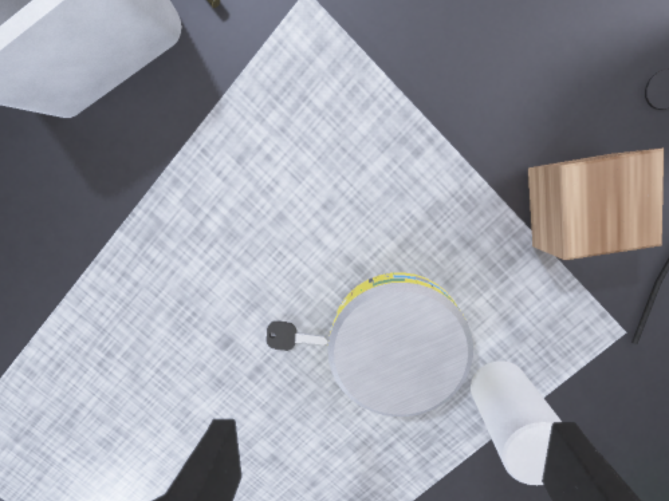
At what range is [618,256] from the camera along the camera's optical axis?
24.7 cm

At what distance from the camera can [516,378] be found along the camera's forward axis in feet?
0.77

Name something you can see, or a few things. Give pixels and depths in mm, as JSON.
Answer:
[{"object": "key", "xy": [290, 336], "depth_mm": 269}, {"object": "cylinder", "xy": [514, 418], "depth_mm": 201}, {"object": "can", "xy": [400, 344], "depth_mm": 230}, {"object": "bin", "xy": [43, 42], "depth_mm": 195}, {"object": "block", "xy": [598, 204], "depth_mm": 197}]

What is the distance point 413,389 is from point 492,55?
19.4 cm

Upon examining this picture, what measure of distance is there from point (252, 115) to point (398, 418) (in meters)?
0.22

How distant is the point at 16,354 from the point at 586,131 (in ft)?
1.32

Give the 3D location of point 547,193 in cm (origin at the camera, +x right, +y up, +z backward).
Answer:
(11.3, 2.9, -21.7)

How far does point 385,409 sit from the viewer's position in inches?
9.34

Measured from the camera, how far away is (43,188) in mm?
275

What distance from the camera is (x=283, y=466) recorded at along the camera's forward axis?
290 millimetres

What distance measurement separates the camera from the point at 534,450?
0.629 feet

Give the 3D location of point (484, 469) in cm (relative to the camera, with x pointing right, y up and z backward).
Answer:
(10.9, -16.0, -27.9)

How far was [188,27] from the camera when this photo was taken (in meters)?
0.25

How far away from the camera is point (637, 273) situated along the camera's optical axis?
0.813 feet
